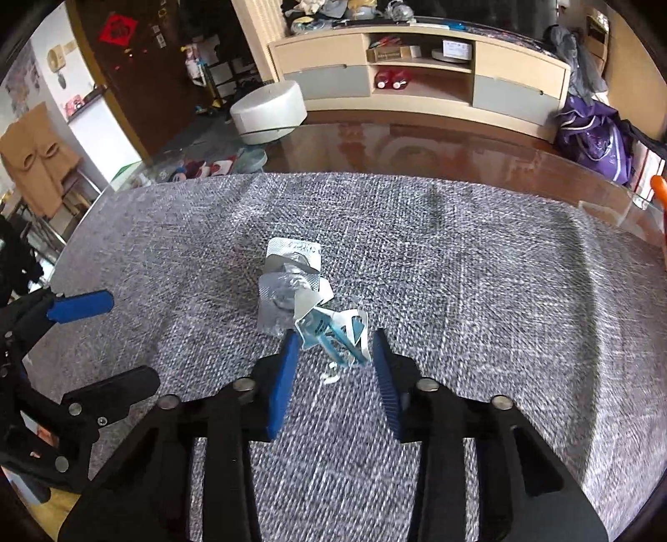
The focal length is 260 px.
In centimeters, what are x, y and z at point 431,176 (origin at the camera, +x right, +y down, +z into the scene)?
(9.7, -9.5, 22.5)

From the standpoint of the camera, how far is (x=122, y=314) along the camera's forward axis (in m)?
0.189

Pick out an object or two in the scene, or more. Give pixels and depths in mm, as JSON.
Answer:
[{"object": "white round stool", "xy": [267, 110], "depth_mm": 872}, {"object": "grey woven cloth", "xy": [479, 292], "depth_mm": 144}, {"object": "small white scrap", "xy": [331, 377], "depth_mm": 135}, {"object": "torn blue-and-white wrapper", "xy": [308, 304], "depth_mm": 115}, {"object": "low TV cabinet", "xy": [417, 62], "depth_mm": 858}]

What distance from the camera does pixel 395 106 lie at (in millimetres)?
1057

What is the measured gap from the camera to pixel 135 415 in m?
0.134

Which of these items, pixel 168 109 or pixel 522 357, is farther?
pixel 168 109

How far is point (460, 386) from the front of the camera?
118mm

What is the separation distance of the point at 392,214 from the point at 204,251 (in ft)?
0.528

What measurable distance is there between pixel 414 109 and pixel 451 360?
51.09 inches

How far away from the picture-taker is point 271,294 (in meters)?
0.124

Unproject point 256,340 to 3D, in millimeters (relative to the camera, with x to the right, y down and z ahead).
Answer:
(-49, 42, 154)

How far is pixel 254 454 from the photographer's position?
116 millimetres

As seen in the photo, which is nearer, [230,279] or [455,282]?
[455,282]

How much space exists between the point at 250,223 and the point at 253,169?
0.328ft

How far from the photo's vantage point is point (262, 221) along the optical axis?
0.211m

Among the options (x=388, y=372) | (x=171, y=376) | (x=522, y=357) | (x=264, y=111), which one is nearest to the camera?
(x=388, y=372)

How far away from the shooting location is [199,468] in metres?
0.111

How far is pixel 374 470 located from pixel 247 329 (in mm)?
116
